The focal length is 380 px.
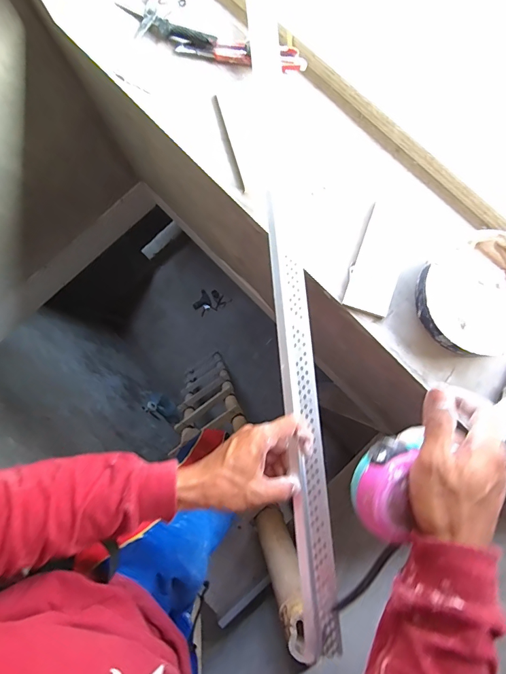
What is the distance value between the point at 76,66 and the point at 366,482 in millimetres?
846

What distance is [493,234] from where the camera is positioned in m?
0.47

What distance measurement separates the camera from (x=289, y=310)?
1.498 feet

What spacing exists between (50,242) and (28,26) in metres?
0.53

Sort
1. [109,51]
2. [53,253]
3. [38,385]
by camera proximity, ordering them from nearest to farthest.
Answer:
1. [109,51]
2. [53,253]
3. [38,385]

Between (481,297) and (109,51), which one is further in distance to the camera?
(109,51)

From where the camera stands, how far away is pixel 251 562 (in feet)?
2.85

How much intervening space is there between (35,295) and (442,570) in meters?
1.25

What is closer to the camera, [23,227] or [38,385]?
[23,227]

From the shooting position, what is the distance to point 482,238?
48.3 centimetres

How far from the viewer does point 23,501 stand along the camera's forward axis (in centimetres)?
32.7

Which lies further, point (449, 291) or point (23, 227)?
point (23, 227)

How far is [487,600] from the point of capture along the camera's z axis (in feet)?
0.82

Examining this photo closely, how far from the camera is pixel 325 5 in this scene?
78.4cm

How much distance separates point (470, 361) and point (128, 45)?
64.4 cm

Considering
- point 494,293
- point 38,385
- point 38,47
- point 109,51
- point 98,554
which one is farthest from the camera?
point 38,385

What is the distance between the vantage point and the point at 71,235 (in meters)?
1.09

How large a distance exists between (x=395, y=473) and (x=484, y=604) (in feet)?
0.30

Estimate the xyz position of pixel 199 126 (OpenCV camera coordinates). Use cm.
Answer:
(-7.4, -29.1, 53.0)

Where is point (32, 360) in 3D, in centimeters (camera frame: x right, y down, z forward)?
(-108.0, 11.5, 187.9)

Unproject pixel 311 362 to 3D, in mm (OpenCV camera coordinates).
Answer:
(67, 29, 444)

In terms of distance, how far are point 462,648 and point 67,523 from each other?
0.31 m

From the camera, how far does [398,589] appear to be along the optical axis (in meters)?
0.28
